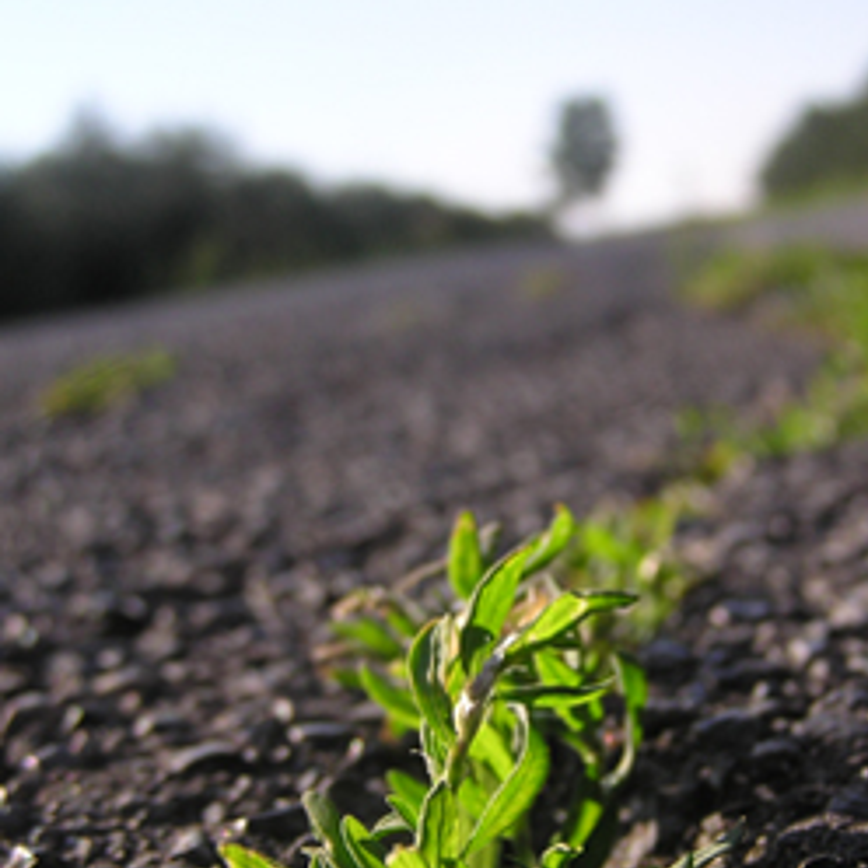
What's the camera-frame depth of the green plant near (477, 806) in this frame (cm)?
The camera is 23.5 centimetres from the green plant near (477, 806).
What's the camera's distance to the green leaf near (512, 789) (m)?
Estimated at 0.218 metres.
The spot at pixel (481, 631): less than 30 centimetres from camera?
Yep.
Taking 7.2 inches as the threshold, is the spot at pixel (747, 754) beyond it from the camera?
Yep.
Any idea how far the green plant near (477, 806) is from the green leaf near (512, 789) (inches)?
Roughly 0.7 inches in a straight line.
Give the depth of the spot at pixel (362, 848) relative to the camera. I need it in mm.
Approximately 217 millimetres.
